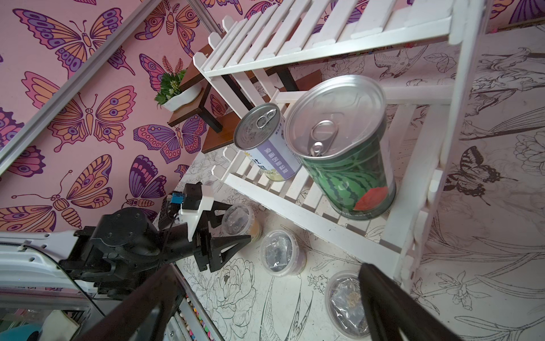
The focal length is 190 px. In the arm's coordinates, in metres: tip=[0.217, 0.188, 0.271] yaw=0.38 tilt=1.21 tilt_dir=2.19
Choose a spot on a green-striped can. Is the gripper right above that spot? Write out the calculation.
Green-striped can: pixel (335, 134)
Spot straight below the gripper: (356, 311)
Offset right in the image: about 0.048 m (measured in the arm's xy plane; from this camera angle, the point appears left of the landing spot)
Offset up in the image: about 0.082 m
Image right, in the arm's axes = (cos(yaw), sin(yaw)) = (cos(0.38), sin(0.38)) = (0.929, 0.371)
Image up, in the arm's axes = (-sin(yaw), cos(yaw)) = (-0.371, 0.929)
Move = offset right * image right + offset up * image up = 0.048 * (0.929, 0.371) + 0.082 * (-0.371, 0.929) = (0.014, 0.094) m
Goal = tip + move = (0.217, 0.188) + (0.014, 0.094) = (0.231, 0.282) m
Distance to move = sqrt(0.014^2 + 0.094^2) = 0.095 m
Lined up (within 0.02 m)? 0.095 >= 0.02, so no
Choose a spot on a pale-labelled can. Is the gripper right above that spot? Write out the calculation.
Pale-labelled can: pixel (258, 137)
Spot straight below the gripper: (356, 311)
Offset right in the image: about -0.044 m
Offset up in the image: about 0.161 m
Image right, in the arm's axes = (cos(yaw), sin(yaw)) = (cos(0.38), sin(0.38)) = (0.929, 0.371)
Image up, in the arm's axes = (-sin(yaw), cos(yaw)) = (-0.371, 0.929)
Move = offset right * image right + offset up * image up = -0.044 * (0.929, 0.371) + 0.161 * (-0.371, 0.929) = (-0.101, 0.133) m
Goal = tip + move = (0.217, 0.188) + (-0.101, 0.133) = (0.116, 0.321) m
Distance to move = sqrt((-0.101)^2 + 0.133^2) = 0.167 m
Lined up (within 0.02 m)? 0.167 >= 0.02, so no
